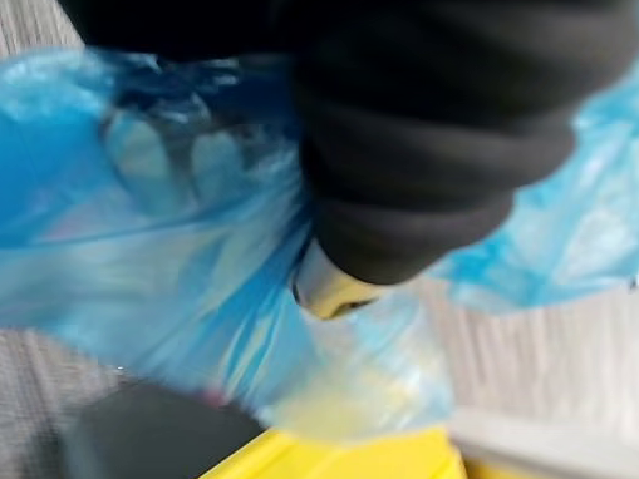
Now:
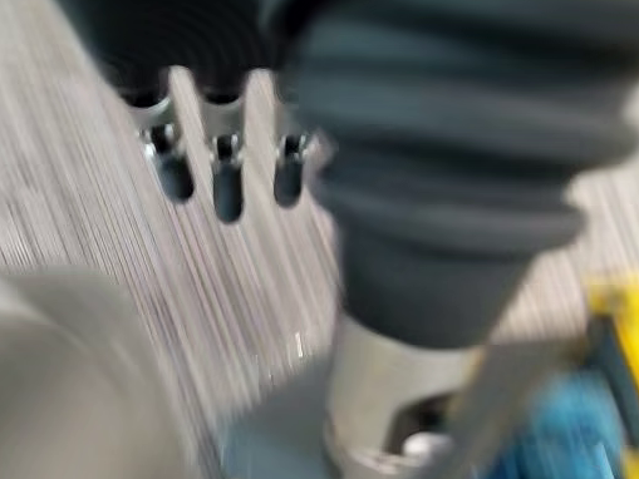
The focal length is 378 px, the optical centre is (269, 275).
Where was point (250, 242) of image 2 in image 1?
hidden
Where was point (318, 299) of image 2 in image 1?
hidden
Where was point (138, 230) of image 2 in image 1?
out of view
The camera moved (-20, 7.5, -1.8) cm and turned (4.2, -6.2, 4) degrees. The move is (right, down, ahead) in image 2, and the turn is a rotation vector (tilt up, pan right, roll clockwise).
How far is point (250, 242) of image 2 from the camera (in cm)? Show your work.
Same point in image 1: hidden, so can't triangulate
Depth by eye ≈ 58.0 cm
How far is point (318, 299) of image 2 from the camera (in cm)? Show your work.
Same point in image 1: hidden, so can't triangulate
Depth by eye ≈ 61.9 cm
